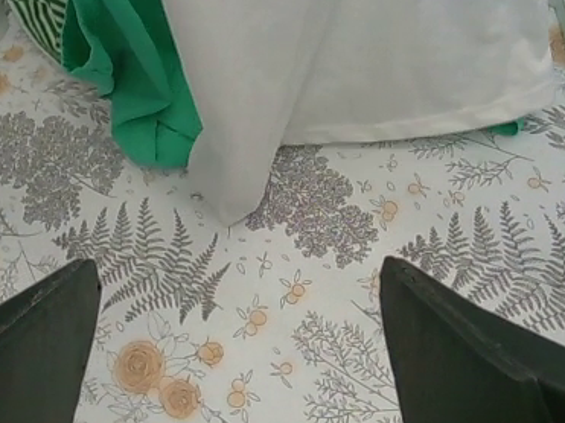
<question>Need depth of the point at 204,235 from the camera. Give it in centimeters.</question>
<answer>~48.4 cm</answer>
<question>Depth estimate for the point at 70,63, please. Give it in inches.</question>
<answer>~16.5 in</answer>
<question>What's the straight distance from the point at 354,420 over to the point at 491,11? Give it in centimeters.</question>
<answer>~28.8 cm</answer>
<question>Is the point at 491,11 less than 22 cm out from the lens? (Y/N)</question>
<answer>N</answer>
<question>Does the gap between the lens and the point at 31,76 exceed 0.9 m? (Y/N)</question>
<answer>N</answer>
